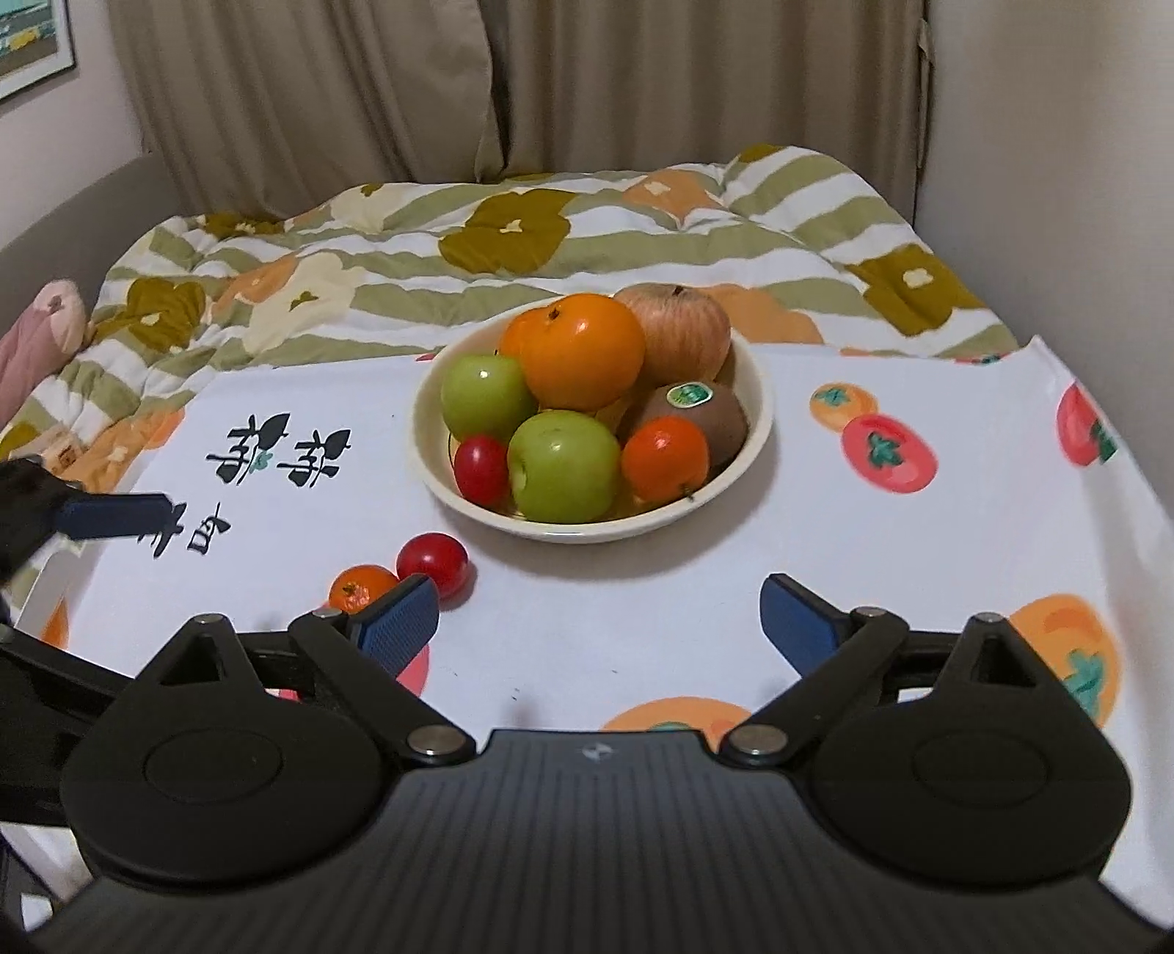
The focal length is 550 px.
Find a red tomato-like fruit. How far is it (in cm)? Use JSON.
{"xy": [434, 555], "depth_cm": 23.4}
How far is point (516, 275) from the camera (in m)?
0.865
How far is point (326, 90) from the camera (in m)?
1.022
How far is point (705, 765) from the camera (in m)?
0.053
